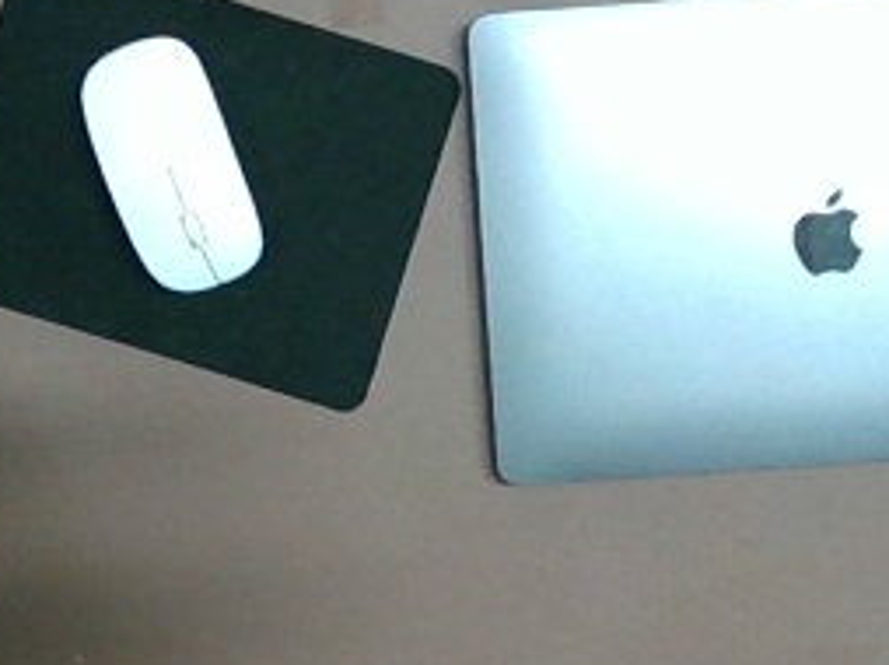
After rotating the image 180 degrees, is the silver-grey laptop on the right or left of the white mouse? left
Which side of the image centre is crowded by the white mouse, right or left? left
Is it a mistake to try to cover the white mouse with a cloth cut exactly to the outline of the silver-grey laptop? no
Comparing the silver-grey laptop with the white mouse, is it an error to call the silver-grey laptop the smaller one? yes
